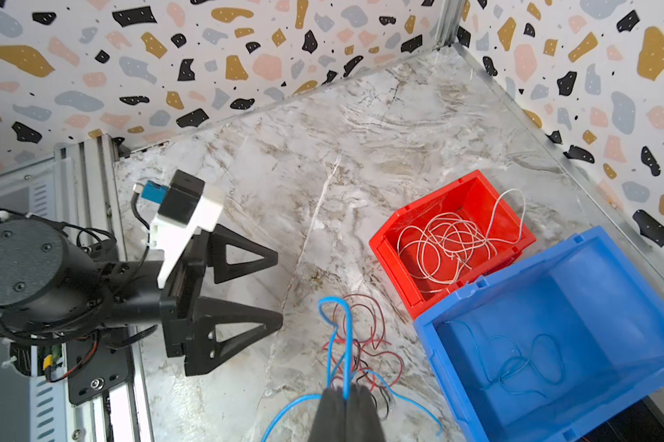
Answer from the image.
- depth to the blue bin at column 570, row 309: 46.6cm
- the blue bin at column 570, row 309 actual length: 25.0cm
